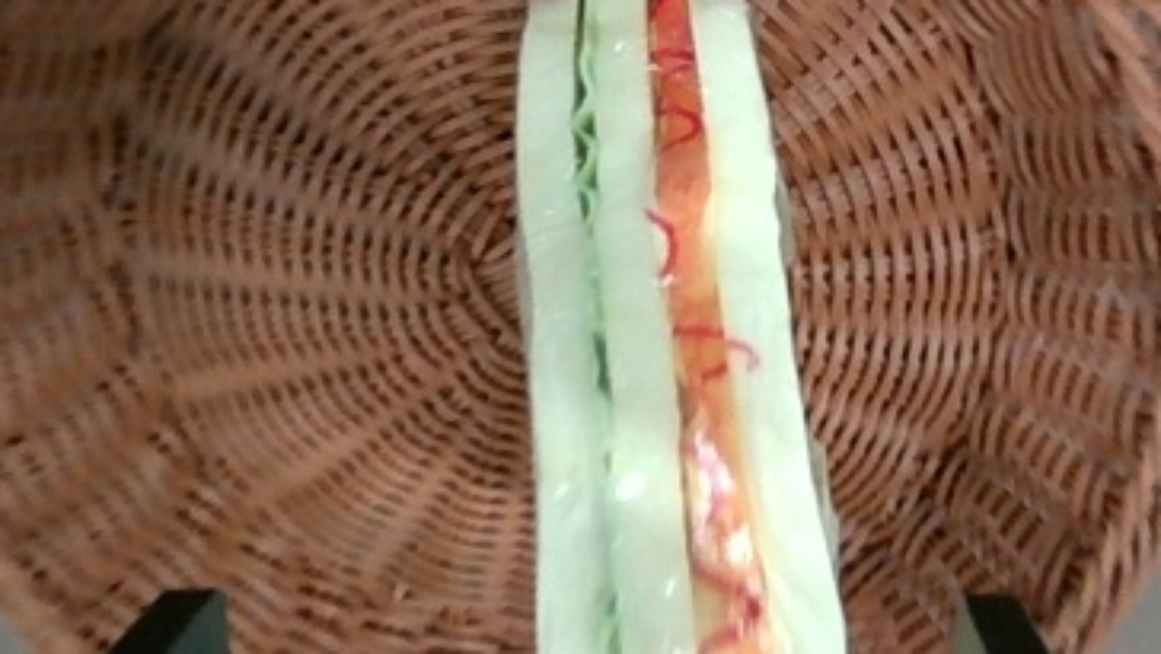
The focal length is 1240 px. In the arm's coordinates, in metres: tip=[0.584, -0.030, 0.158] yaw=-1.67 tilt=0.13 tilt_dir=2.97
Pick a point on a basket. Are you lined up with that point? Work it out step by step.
Basket: pixel (212, 167)
Going straight down, the gripper lands at: (625, 429)
Error right in the picture ≈ -0.103 m
Error up in the picture ≈ 0.024 m
Picture right, in the arm's axes = (cos(yaw), sin(yaw)) = (cos(-1.67), sin(-1.67)) = (-0.099, -0.995)
Picture up, in the arm's axes = (-sin(yaw), cos(yaw)) = (0.995, -0.099)
Move = error right · picture right + error up · picture up = -0.103 · (-0.099, -0.995) + 0.024 · (0.995, -0.099) = (0.034, 0.100) m
Goal = tip + move = (0.584, -0.030) + (0.034, 0.100) = (0.618, 0.070) m
Length of the move = √(0.034² + 0.100²) = 0.106 m
Lined up (within 0.02 m)? 0.106 ≥ 0.02, so no
